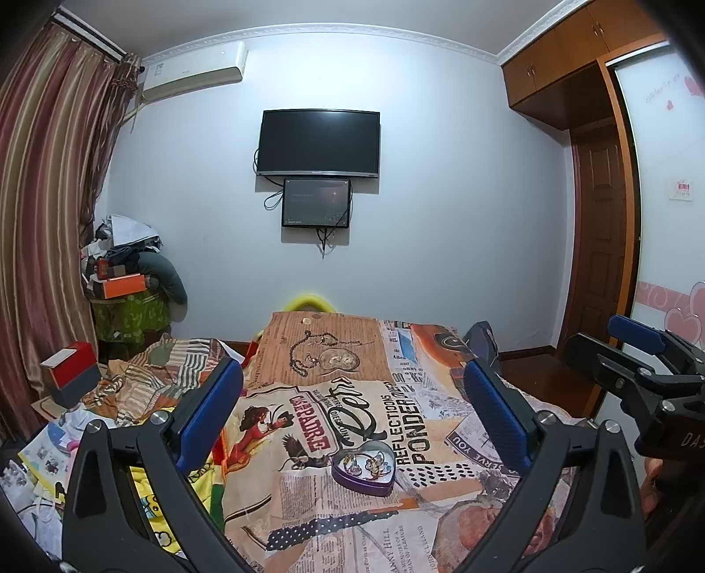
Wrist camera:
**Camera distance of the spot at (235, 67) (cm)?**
121.6 cm

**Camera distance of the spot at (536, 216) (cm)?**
172.7 cm

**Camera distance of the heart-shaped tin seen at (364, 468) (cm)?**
34.4 cm

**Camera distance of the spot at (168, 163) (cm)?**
142.0 cm

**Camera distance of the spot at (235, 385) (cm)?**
10.6 cm

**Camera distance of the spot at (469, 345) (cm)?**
166.8 cm

